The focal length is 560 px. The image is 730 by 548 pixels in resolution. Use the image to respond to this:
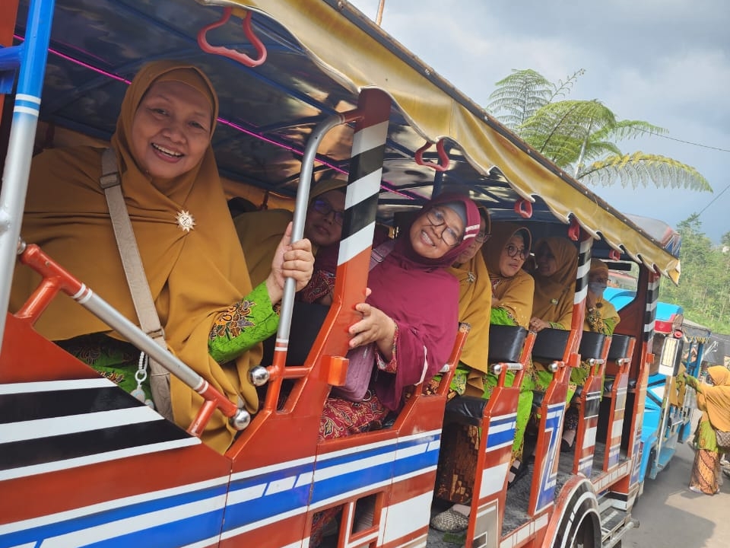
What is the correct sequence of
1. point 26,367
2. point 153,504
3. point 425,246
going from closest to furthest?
point 26,367, point 153,504, point 425,246

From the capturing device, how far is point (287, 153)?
11.7ft

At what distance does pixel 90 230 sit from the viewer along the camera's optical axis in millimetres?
1737

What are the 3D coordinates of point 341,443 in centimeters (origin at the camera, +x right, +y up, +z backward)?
(-9, -61, -204)

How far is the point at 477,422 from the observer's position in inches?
122

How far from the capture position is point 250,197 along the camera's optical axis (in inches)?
168

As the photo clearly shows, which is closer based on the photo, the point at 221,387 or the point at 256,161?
the point at 221,387

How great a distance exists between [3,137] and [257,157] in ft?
5.46

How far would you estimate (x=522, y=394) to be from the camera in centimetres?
385

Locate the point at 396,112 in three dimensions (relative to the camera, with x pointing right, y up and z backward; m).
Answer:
(0.12, 0.62, -2.18)

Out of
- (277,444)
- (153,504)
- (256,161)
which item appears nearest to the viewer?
(153,504)

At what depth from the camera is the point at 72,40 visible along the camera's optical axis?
2311 mm

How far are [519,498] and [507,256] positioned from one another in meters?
1.69

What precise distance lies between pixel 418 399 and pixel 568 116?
15.7 m

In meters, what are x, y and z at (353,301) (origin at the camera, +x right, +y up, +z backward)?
(-0.04, -0.10, -2.07)

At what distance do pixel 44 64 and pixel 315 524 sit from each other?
1.80 m

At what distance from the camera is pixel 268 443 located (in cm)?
173

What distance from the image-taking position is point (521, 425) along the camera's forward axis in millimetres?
3830

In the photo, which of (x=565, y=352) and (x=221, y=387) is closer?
(x=221, y=387)

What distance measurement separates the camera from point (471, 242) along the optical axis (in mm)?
2893

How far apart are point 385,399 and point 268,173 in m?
2.13

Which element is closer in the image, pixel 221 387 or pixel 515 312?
pixel 221 387

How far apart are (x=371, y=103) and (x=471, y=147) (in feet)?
1.37
